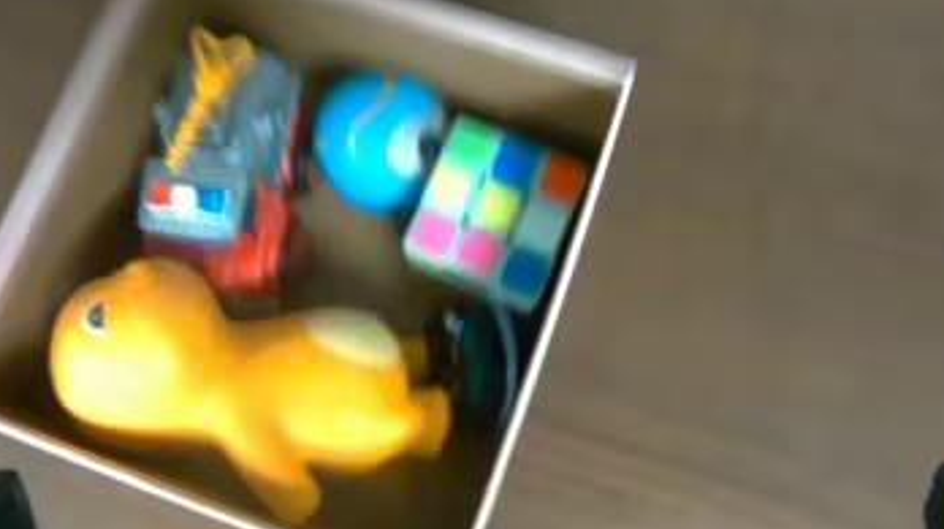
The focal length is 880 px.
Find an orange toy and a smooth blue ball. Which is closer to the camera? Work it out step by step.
Orange toy: at (286, 389), depth ≈ 30.7 cm
Smooth blue ball: at (383, 109), depth ≈ 35.0 cm
Depths: 30.7 < 35.0
Closer to the camera: orange toy
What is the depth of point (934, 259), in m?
0.391
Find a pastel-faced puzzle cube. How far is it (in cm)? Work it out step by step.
Position in the image: (503, 191)
Edge pixels: (465, 286), (526, 138)
Size in pixels = √((526 - 465)² + (286 - 138)²) = 160 px
Actual size ≈ 6.3 cm
Distance = focal length · actual size / size in pixels = 880 · 6.3 / 160 = 34.6 cm
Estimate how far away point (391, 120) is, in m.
0.348
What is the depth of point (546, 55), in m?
0.313
